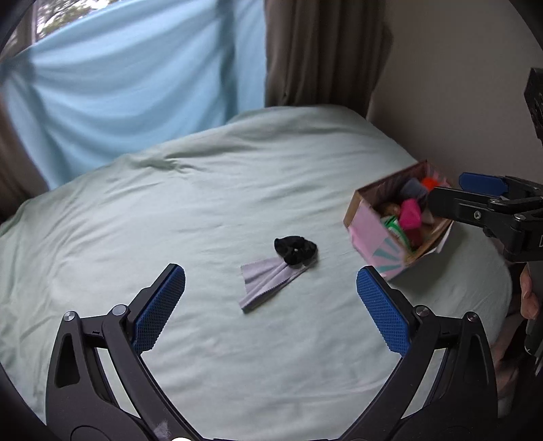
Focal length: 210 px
the cardboard box at (370,237) → the folded grey cloth at (266,284) length - 21.2 centimeters
required jaw opening for the black scrunchie at (296,249) - 8.0 centimeters
